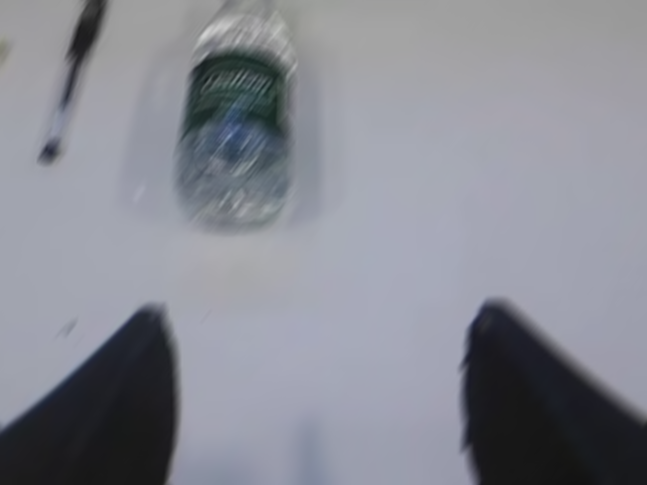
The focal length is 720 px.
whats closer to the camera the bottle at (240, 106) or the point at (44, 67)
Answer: the bottle at (240, 106)
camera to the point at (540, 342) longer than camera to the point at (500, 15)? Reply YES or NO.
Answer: NO
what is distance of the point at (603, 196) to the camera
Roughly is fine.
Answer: 16 inches
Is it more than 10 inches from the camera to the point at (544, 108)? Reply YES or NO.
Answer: YES
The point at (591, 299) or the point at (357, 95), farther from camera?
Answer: the point at (357, 95)
